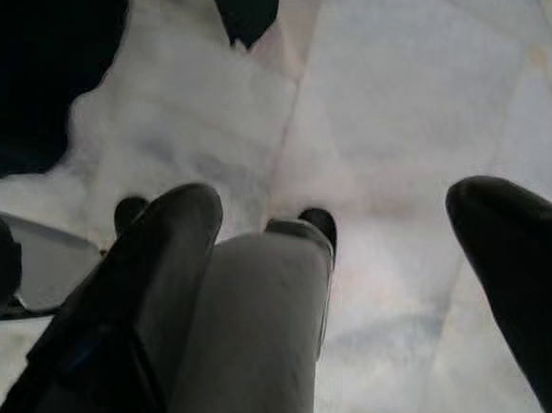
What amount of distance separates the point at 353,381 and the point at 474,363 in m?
0.190

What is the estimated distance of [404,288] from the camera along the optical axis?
58.0 centimetres

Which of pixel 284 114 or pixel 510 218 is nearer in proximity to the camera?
pixel 510 218

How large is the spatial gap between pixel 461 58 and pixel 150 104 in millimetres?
448

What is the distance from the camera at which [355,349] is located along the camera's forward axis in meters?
0.591

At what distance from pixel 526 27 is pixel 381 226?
0.344 meters

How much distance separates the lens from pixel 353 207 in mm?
565

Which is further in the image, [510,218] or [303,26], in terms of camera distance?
[303,26]

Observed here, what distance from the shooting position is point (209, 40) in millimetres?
547

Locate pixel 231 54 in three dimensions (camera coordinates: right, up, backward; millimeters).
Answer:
(-63, 217, -548)

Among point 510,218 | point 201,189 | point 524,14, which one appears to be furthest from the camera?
point 524,14

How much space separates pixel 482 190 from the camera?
0.090 metres

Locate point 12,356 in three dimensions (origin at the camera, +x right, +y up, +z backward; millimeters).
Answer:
(-409, -234, -603)

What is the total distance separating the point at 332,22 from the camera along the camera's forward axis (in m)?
0.540

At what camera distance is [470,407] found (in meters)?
0.601

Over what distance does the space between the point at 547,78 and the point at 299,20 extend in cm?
35.9

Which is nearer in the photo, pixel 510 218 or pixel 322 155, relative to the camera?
pixel 510 218

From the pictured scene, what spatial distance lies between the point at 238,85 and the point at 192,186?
484 millimetres

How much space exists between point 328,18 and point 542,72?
311 millimetres

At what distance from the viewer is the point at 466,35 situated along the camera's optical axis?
0.533 m

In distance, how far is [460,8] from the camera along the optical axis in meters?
0.531

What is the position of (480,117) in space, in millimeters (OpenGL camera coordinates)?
(293, 128, -543)

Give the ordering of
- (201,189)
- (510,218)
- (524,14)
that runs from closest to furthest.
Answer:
1. (510,218)
2. (201,189)
3. (524,14)
